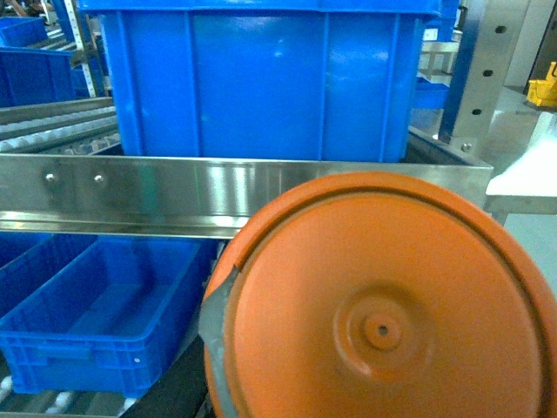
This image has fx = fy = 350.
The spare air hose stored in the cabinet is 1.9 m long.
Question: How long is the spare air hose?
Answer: The spare air hose is 1.9 m long.

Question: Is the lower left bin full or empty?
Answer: The lower left bin looks empty.

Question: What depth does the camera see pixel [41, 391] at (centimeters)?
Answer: 74.9

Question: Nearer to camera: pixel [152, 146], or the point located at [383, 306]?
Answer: point located at [383, 306]

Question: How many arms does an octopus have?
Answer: An octopus has eight arms.

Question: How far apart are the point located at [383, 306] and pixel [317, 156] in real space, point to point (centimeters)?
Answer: 30.3

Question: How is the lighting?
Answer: Bright and fairly even.

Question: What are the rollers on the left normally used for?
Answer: They are used to move bins or goods along a conveyor.

